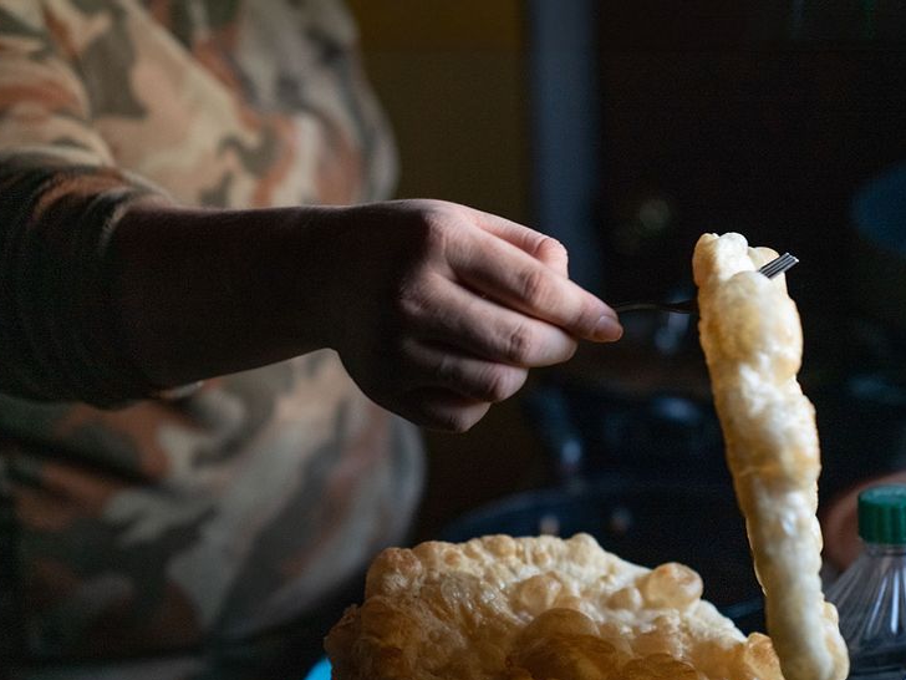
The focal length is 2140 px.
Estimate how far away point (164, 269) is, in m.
1.142
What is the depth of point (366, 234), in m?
1.028
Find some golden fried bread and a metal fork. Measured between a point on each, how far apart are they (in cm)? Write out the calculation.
Golden fried bread: pixel (774, 471), depth ~ 85.3 cm
Metal fork: pixel (691, 304), depth ~ 96.7 cm
Gap across the image ~ 8.1 cm
Depth gap = 96.7 - 85.3 = 11.4 cm
Distance = sqrt(gap across the image**2 + depth gap**2) = sqrt(8.1**2 + 11.4**2) = 14.0 cm
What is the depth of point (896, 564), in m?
1.117
